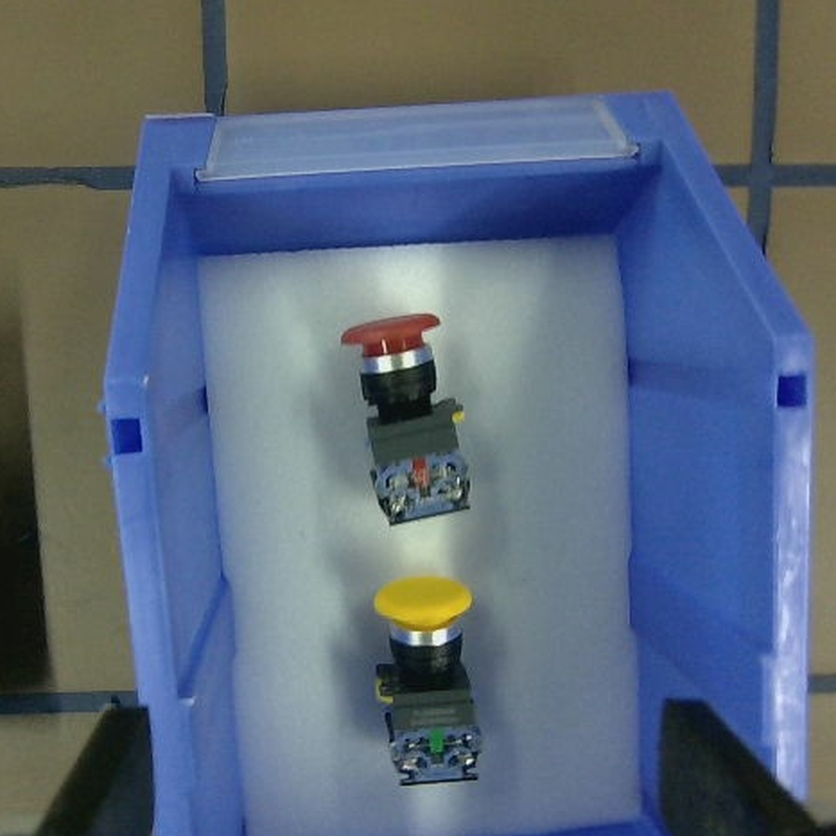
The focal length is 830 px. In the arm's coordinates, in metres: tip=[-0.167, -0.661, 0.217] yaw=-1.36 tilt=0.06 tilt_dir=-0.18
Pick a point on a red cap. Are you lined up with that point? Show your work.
Red cap: at (393, 334)
Going straight down, the gripper lands at: (357, 533)
Gap right in the image ≈ 0.015 m
Gap up in the image ≈ 0.084 m
Image right, in the arm's axes = (cos(yaw), sin(yaw)) = (cos(-1.36), sin(-1.36)) = (0.209, -0.978)
Image up, in the arm's axes = (-sin(yaw), cos(yaw)) = (0.978, 0.209)
Move = gap right × image right + gap up × image up = 0.015 × (0.209, -0.978) + 0.084 × (0.978, 0.209) = (0.085, 0.003) m
Goal = tip + move = (-0.167, -0.661) + (0.085, 0.003) = (-0.082, -0.658) m
Distance to move = √(0.085² + 0.003²) = 0.085 m
Lined up (within 0.02 m)? 0.085 ≥ 0.02, so no
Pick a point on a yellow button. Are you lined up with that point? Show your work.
Yellow button: at (426, 603)
Going straight down, the gripper lands at: (357, 533)
Gap right in the image ≈ 0.026 m
Gap up in the image ≈ -0.025 m
Image right, in the arm's axes = (cos(yaw), sin(yaw)) = (cos(-1.36), sin(-1.36)) = (0.209, -0.978)
Image up, in the arm's axes = (-sin(yaw), cos(yaw)) = (0.978, 0.209)
Move = gap right × image right + gap up × image up = 0.026 × (0.209, -0.978) + (-0.025) × (0.978, 0.209) = (-0.019, -0.031) m
Goal = tip + move = (-0.167, -0.661) + (-0.019, -0.031) = (-0.186, -0.692) m
Distance to move = √((-0.019)² + (-0.031)²) = 0.036 m
Lined up (within 0.02 m)? 0.036 ≥ 0.02, so no
